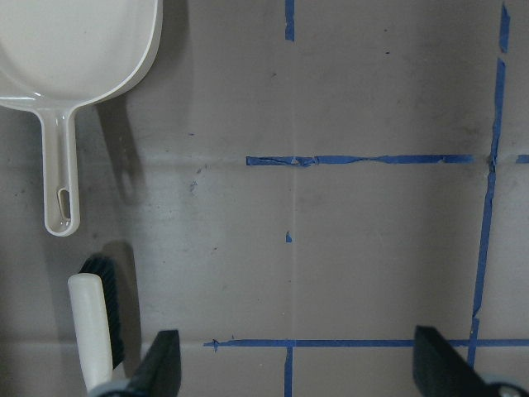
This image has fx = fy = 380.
Operator: Are my finger tips less than 70 centimeters off from the handle at x=59, y=156? Yes or no?
Robot: yes
